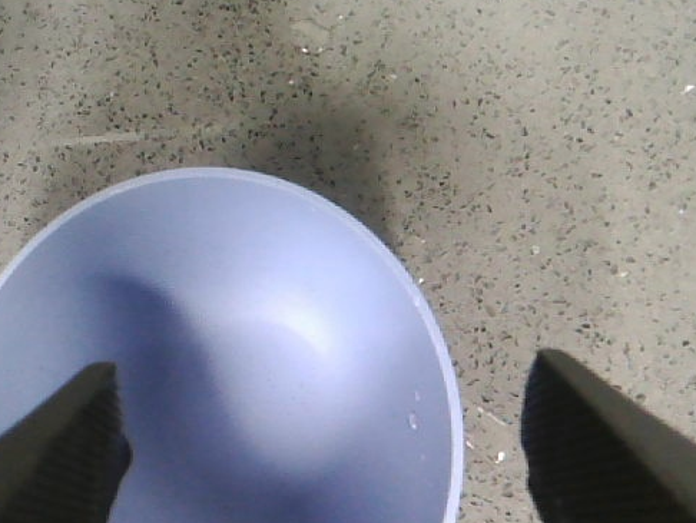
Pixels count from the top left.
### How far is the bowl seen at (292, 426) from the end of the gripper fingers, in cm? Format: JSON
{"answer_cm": 13.9}

